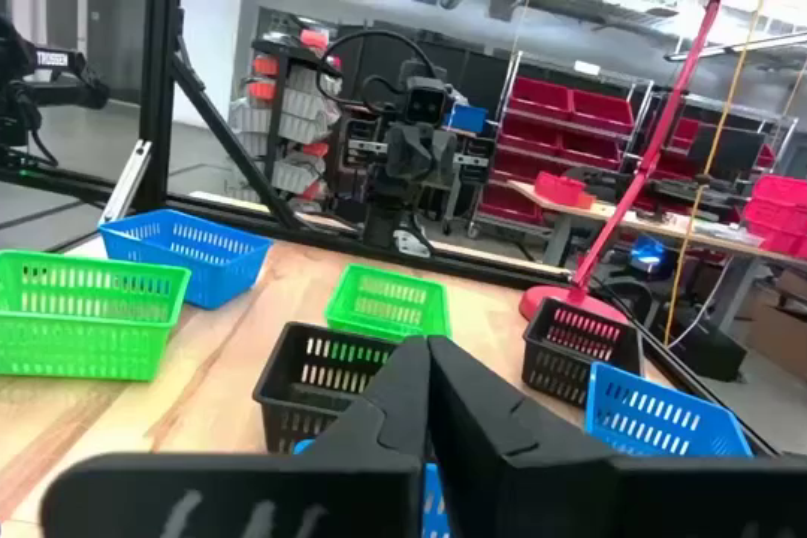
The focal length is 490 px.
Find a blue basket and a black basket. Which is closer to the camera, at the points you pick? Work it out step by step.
Blue basket: at (193, 241), depth ≈ 57.7 cm
Black basket: at (562, 372), depth ≈ 45.0 cm
Compare the depths: 45.0 < 57.7
Closer to the camera: black basket
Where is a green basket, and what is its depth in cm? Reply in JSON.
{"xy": [32, 301], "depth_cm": 40.4}
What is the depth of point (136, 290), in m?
0.425
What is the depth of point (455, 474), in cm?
7.8
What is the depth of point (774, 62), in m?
4.285
